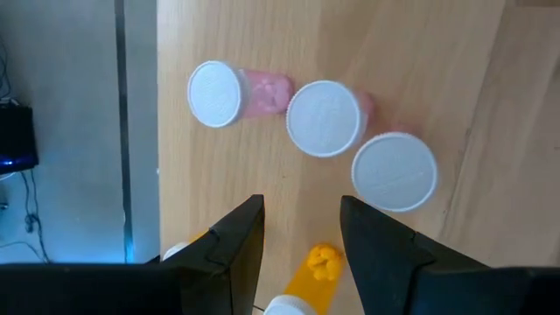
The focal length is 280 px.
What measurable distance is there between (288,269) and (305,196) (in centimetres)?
5.6

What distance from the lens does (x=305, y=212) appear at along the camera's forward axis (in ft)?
0.577

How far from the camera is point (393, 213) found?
0.498ft

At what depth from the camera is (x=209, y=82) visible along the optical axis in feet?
0.372

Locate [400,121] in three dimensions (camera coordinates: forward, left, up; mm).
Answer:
(142, -59, 19)

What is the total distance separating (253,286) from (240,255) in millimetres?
24

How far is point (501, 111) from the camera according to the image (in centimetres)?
24.2

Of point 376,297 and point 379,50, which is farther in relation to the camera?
point 379,50

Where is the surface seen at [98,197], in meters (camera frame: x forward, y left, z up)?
(1.936, 1.265, -0.259)

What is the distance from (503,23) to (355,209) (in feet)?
0.804

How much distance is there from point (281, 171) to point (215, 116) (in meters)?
0.072

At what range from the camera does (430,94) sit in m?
0.134

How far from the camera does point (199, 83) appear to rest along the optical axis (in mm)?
115

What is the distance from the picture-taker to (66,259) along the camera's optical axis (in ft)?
7.557

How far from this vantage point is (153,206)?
67.92 inches

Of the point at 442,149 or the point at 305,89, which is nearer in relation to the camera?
the point at 305,89

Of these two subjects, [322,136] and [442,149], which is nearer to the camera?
[322,136]
